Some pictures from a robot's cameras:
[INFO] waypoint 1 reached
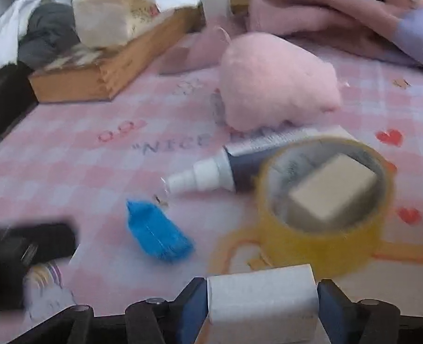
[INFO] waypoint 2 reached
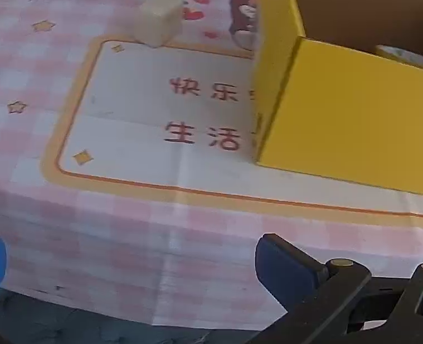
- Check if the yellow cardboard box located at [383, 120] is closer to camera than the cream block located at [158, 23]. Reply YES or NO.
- YES
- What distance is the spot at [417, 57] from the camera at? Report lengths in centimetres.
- 41.4 cm
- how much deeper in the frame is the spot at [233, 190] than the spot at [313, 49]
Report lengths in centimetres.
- 6.4 cm
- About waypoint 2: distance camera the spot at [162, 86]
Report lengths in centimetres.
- 37.7 cm
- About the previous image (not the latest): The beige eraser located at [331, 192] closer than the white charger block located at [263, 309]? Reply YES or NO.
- NO
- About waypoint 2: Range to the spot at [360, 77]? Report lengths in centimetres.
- 26.1 cm
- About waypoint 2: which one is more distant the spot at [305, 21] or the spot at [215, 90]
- the spot at [305, 21]
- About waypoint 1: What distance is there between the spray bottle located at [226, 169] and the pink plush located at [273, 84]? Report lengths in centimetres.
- 7.7 cm
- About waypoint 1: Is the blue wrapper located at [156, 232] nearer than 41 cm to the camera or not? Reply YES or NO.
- YES
